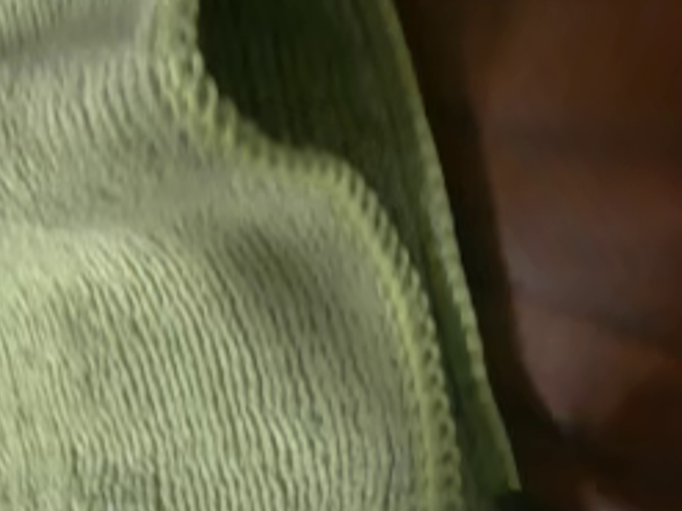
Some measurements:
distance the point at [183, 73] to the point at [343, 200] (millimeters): 26
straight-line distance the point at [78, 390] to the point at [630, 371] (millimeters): 78
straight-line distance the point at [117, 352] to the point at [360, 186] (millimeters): 46
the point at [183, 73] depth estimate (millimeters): 111
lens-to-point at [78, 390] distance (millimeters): 136
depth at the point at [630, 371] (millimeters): 111
